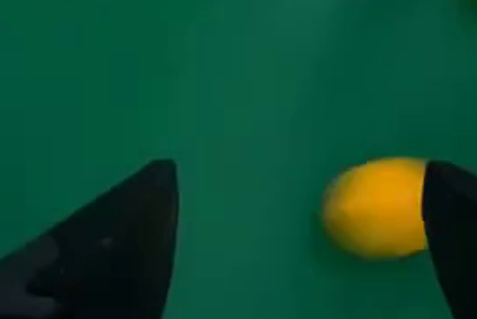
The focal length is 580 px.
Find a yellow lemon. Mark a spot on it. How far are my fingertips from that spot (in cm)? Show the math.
Where the fingertips would meet: at (310, 192), depth ≈ 11.0 cm
Yellow lemon: at (376, 207), depth ≈ 29.5 cm
Forward = object depth − fingertip depth = 29.5 − 11.0 = 18.5 cm
Right of the fingertips ≈ 5.1 cm
Down from the fingertips ≈ 4.0 cm
Distance = √(forward² + right² + down²) = √(18.5² + 5.1² + 4.0²) = 19.6 cm
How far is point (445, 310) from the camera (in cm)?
32.6
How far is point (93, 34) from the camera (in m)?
0.337
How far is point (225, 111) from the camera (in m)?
0.341
